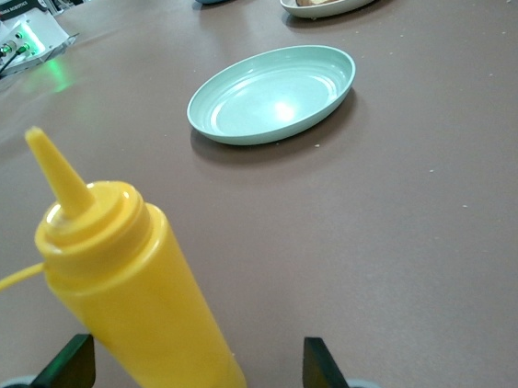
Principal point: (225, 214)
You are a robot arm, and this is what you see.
<question>What is the camera-relative position of the yellow squeeze bottle, in centimetres, with the axes x right, y down, z forward?</question>
<answer>(-3.2, 1.5, 10.3)</answer>
